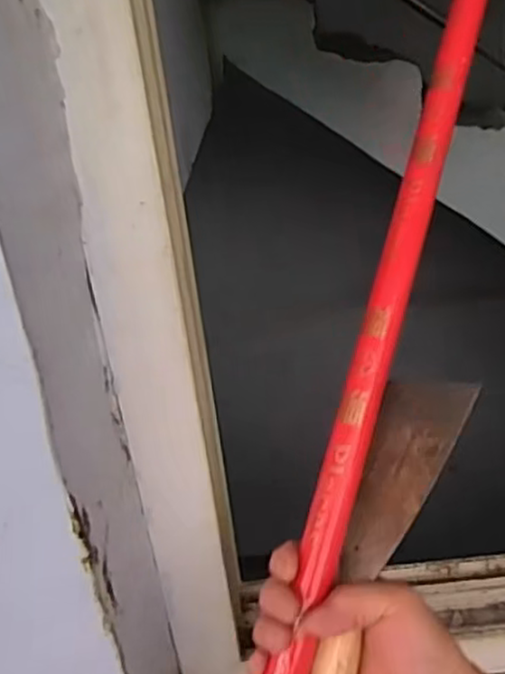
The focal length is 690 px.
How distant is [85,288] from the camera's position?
37.0 cm

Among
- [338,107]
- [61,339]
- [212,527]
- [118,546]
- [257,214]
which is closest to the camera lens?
[61,339]

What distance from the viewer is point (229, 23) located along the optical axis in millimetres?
1750

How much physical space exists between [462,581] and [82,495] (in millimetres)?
344

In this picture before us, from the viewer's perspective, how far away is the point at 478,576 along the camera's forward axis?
1.859ft

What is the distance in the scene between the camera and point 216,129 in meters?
1.993

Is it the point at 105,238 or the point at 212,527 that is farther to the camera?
the point at 212,527

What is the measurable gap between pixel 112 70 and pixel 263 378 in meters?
2.099

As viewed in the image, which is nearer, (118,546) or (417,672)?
(417,672)

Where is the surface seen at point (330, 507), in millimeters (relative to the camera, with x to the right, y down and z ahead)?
(43, 95, 378)

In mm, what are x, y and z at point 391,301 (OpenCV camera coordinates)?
(83, -21, 407)

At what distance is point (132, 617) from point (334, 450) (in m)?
0.169

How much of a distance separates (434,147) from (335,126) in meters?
1.526

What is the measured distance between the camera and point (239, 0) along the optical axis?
5.666 feet

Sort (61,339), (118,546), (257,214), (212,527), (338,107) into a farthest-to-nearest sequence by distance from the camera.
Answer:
(257,214), (338,107), (212,527), (118,546), (61,339)

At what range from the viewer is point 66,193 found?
343mm

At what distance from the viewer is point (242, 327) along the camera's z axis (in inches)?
92.14

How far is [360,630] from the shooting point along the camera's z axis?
0.368m

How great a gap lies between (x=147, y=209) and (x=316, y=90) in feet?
5.318

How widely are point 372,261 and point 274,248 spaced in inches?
12.64

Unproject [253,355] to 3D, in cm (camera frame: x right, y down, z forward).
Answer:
(0.4, 6.6, 237.8)

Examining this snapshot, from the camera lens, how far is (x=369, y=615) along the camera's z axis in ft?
1.163

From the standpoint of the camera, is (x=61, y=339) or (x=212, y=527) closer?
(x=61, y=339)
